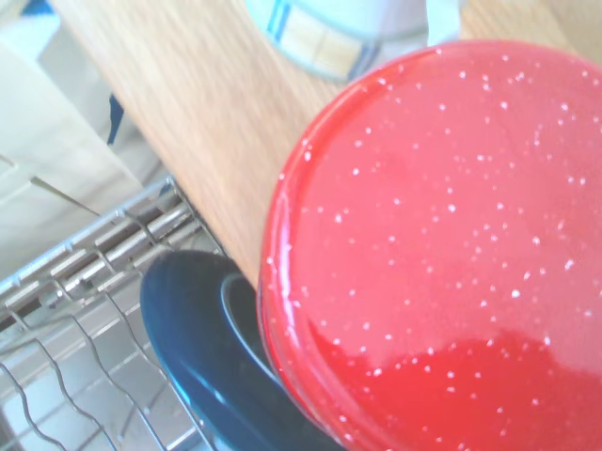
The camera sees the spot at <238, 240> at a depth of 8.1 inches.
Measured from the camera, the closer of the spot at <72, 413> and the spot at <347, 67> is the spot at <347, 67>.
Looking at the spot at <236, 435> and the spot at <247, 202>, the camera sits closer to the spot at <247, 202>.
Along the camera's viewing axis, the spot at <6, 362> is 18.5 inches out.
The estimated depth of the spot at <120, 288> from the camera is 19.2 inches.
The estimated distance from the spot at <6, 362> to the spot at <236, 435> is 11.2 inches.
